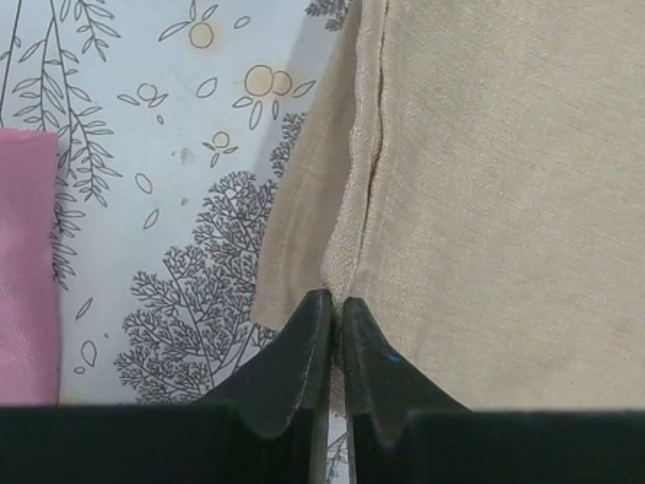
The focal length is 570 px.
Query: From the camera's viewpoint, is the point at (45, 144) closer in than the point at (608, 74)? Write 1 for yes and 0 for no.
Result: 1
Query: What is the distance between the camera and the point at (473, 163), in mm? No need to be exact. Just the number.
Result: 210
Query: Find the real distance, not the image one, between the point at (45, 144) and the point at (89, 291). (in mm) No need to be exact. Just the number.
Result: 50
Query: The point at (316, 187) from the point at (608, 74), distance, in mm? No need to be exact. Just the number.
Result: 121
